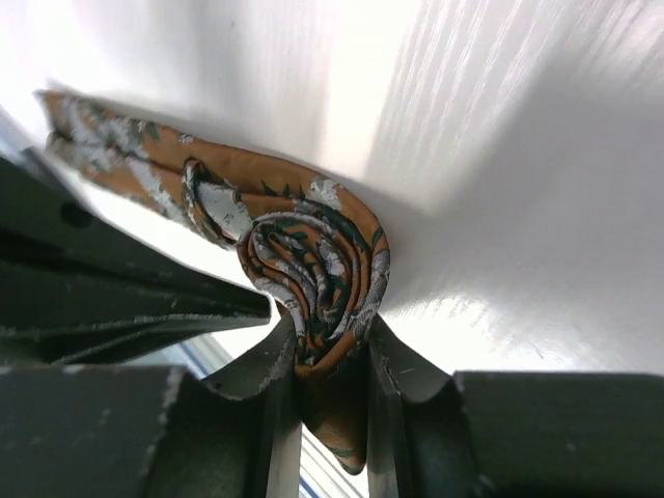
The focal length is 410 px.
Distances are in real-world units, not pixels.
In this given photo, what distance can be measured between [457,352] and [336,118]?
0.104m

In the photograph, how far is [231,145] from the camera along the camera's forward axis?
7.92 inches

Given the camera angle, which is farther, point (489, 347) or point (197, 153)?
point (197, 153)

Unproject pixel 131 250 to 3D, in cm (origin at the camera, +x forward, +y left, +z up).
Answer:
(13.8, 6.6, 0.1)

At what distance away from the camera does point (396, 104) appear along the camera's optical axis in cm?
13.1

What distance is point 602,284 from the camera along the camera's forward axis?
117 mm

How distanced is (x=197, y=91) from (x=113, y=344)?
0.123 meters

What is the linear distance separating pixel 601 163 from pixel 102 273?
0.145 metres

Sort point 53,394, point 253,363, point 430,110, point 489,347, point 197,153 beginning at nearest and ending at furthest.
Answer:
point 53,394, point 253,363, point 430,110, point 489,347, point 197,153

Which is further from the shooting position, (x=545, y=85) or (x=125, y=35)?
(x=125, y=35)

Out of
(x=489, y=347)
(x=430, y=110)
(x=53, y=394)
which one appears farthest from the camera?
(x=489, y=347)

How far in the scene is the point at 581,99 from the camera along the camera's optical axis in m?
0.099

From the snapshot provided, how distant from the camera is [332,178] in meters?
0.165

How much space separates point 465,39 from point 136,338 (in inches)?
5.85

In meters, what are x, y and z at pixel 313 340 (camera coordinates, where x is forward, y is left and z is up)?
(0.128, 0.005, -0.028)

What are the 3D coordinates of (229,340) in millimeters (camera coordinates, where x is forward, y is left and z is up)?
(323, 78, -70)

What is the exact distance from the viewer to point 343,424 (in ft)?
0.400

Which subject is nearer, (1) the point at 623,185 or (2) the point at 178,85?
(1) the point at 623,185

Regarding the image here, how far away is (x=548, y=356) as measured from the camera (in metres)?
0.139

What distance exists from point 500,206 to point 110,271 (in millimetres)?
124

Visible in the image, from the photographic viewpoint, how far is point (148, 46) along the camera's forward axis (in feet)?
0.683

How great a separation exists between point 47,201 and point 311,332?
0.087 m

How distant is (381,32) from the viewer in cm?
12.3
